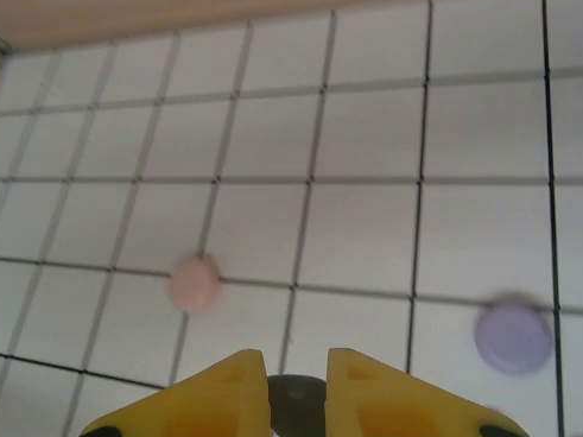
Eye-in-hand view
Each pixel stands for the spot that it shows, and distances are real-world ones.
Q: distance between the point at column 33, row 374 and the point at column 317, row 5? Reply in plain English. The segment joining the point at column 33, row 374 and the point at column 317, row 5 has a length of 48.7 centimeters.
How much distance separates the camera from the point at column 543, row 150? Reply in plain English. From where the picture was taken, the point at column 543, row 150 is about 37.6 centimeters away.
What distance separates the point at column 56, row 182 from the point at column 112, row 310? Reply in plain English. The distance separating the point at column 56, row 182 and the point at column 112, row 310 is roughly 19.2 centimeters.
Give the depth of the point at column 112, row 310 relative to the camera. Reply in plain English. Looking through the camera, the point at column 112, row 310 is about 46.0 centimeters away.
